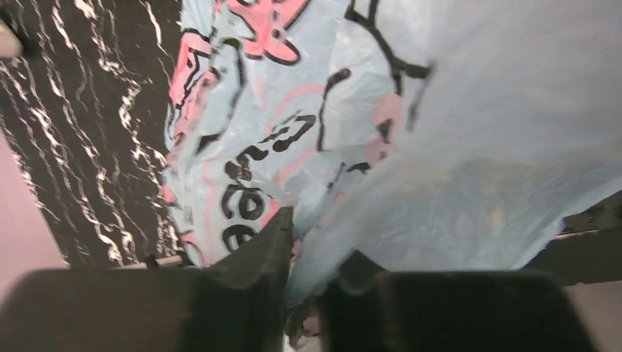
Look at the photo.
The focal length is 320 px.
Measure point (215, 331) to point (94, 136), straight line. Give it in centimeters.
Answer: About 50.9 centimeters apart.
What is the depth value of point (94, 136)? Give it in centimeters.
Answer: It's 45.1 centimeters away.
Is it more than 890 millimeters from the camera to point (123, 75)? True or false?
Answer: False
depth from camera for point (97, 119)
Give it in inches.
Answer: Depth: 17.4 inches.
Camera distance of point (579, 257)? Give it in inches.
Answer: 12.1 inches.
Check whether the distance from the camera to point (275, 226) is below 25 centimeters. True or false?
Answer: True
